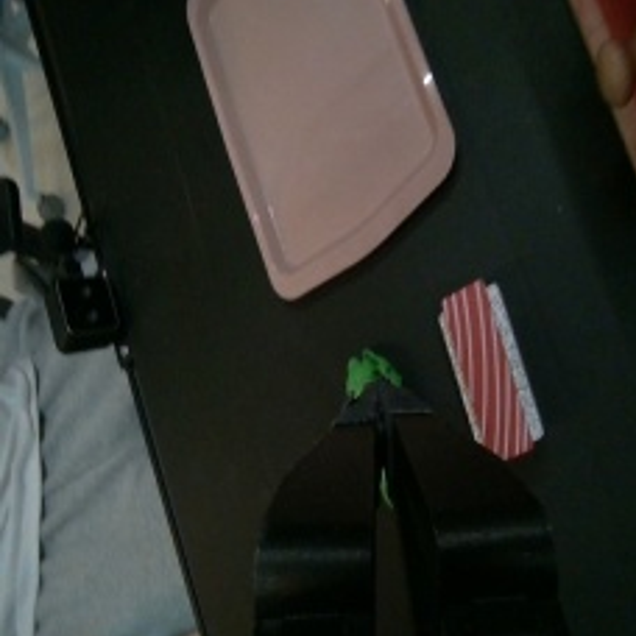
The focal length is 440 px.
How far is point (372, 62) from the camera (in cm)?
29.8
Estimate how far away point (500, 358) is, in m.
0.243
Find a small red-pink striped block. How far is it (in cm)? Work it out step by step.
Position in the image: (495, 366)
Endpoints: (458, 380), (522, 361)
Span in pixels = √((522 − 458)² + (380 − 361)²) = 67 px
Real span ≈ 3.6 cm
Depth = focal length × real span ÷ span in pixels = 440 × 3.6 ÷ 67 = 23.6 cm
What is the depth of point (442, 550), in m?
0.073
